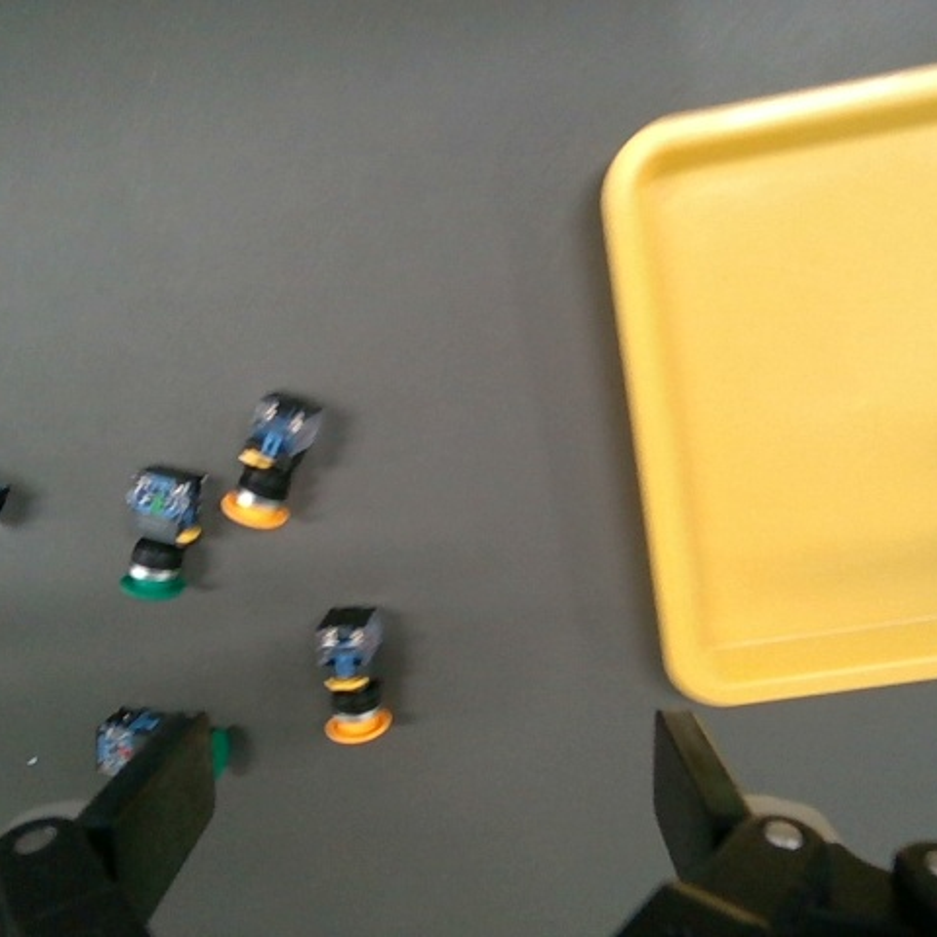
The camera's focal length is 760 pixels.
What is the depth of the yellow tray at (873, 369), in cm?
42.4
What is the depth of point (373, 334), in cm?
44.5
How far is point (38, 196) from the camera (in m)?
0.439
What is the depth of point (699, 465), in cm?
44.6
